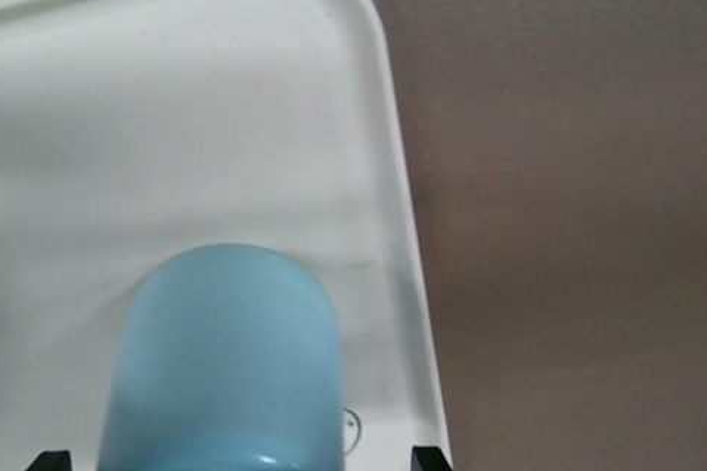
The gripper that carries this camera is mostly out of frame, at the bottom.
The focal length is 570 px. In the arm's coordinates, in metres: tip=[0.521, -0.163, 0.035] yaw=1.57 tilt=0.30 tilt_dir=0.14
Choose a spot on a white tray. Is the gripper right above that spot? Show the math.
White tray: pixel (171, 104)
Going straight down, the gripper lands at: (245, 372)
Error right in the picture ≈ -0.018 m
Error up in the picture ≈ 0.095 m
Picture right, in the arm's axes = (cos(yaw), sin(yaw)) = (cos(1.57), sin(1.57)) = (0.001, 1.000)
Picture up, in the arm's axes = (-sin(yaw), cos(yaw)) = (-1.000, 0.001)
Move = error right × picture right + error up × picture up = -0.018 × (0.001, 1.000) + 0.095 × (-1.000, 0.001) = (-0.095, -0.018) m
New position = tip + move = (0.521, -0.163) + (-0.095, -0.018) = (0.426, -0.181) m
Distance to move = √((-0.095)² + (-0.018)²) = 0.097 m
Lined up (within 0.02 m)? 0.097 ≥ 0.02, so no
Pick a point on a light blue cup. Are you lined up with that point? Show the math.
Light blue cup: pixel (225, 399)
Going straight down, the gripper lands at: (245, 372)
Error right in the picture ≈ -0.002 m
Error up in the picture ≈ 0.041 m, after correcting for the viewing angle (in raw pixels, the point is below the landing spot)
Picture right, in the arm's axes = (cos(yaw), sin(yaw)) = (cos(1.57), sin(1.57)) = (0.001, 1.000)
Picture up, in the arm's axes = (-sin(yaw), cos(yaw)) = (-1.000, 0.001)
Move = error right × picture right + error up × picture up = -0.002 × (0.001, 1.000) + 0.041 × (-1.000, 0.001) = (-0.041, -0.002) m
New position = tip + move = (0.521, -0.163) + (-0.041, -0.002) = (0.480, -0.165) m
Distance to move = √((-0.041)² + (-0.002)²) = 0.041 m
Lined up (within 0.02 m)? 0.041 ≥ 0.02, so no
